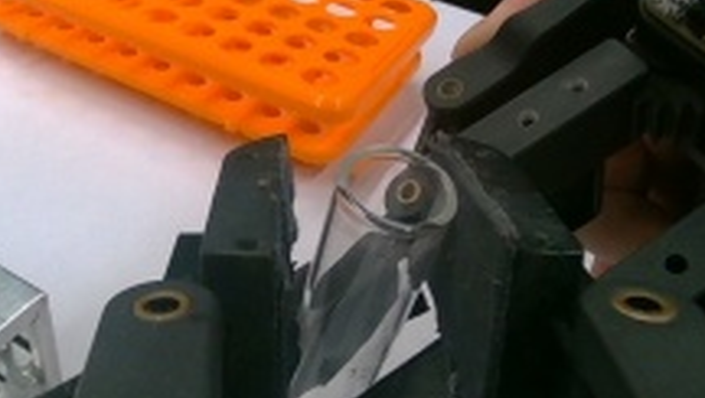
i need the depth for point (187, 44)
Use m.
0.326m
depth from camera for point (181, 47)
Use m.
0.328m
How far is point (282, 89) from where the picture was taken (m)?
0.313m
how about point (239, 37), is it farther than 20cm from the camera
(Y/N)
Y
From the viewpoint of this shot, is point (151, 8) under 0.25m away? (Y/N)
N
